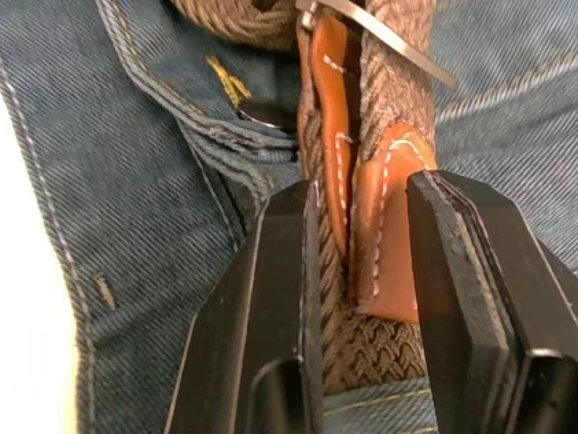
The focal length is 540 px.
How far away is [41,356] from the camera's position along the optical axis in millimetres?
133

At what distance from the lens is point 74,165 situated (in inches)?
5.60

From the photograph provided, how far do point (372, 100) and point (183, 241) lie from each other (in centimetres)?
5.6

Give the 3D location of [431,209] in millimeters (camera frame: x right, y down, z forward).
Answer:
(20, -1, 76)

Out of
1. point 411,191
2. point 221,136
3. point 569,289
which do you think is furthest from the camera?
point 221,136

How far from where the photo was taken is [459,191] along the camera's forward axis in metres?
0.080

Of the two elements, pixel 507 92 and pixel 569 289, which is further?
pixel 507 92

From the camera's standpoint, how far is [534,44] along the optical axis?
14.2 centimetres

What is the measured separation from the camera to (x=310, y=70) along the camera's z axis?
110mm

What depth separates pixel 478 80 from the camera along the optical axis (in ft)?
0.458

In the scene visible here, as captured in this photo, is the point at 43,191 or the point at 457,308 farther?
the point at 43,191

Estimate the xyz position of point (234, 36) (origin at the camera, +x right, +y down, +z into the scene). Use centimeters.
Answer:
(-1.4, -4.5, 13.2)

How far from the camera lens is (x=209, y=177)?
0.134 metres

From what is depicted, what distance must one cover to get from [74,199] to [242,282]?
8.5 cm

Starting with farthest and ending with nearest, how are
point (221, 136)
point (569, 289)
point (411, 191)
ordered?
1. point (221, 136)
2. point (411, 191)
3. point (569, 289)

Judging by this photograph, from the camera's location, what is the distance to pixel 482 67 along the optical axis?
141mm

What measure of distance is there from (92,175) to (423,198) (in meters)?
0.093

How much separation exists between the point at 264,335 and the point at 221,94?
85 mm

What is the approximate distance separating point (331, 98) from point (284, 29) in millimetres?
32

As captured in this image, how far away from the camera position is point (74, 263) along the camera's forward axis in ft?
0.445

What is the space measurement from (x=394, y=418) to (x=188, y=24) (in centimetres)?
10.6

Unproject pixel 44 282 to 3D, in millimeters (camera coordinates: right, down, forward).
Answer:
(-60, 16, 139)

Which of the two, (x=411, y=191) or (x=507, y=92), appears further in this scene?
(x=507, y=92)
